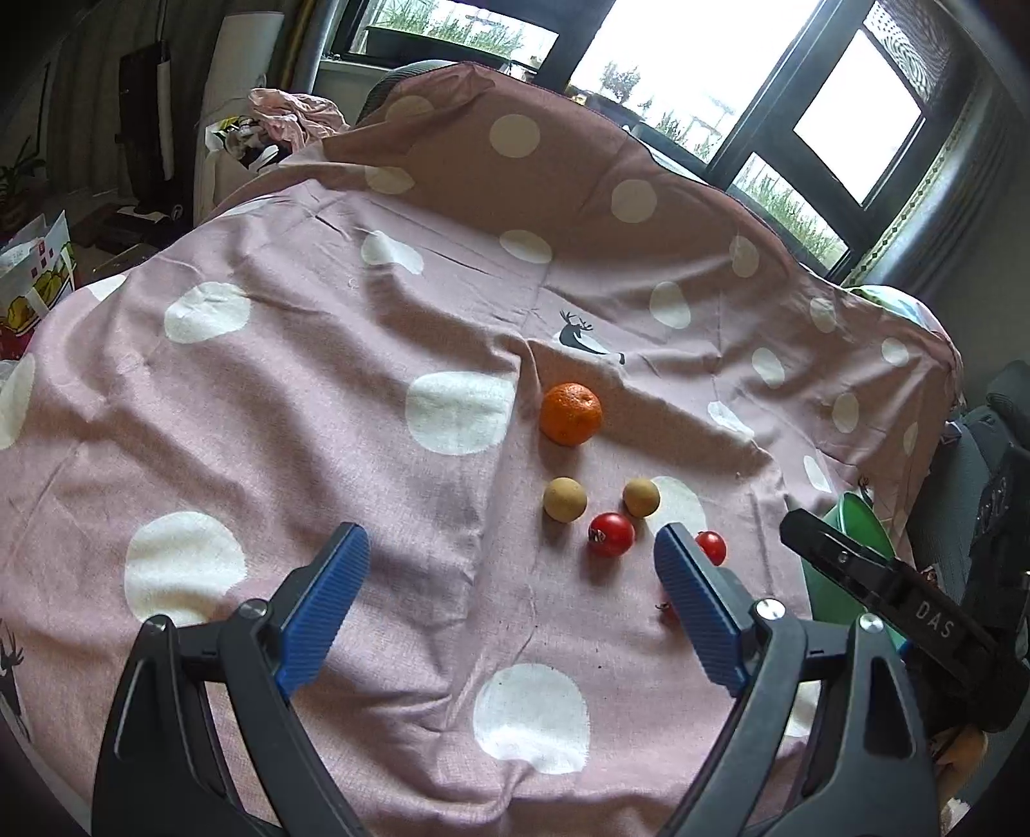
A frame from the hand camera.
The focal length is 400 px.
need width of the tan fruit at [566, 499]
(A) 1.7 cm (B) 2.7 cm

B

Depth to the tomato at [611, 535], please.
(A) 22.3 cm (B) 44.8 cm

A

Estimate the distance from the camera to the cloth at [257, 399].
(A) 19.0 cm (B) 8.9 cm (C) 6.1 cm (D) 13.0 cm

A

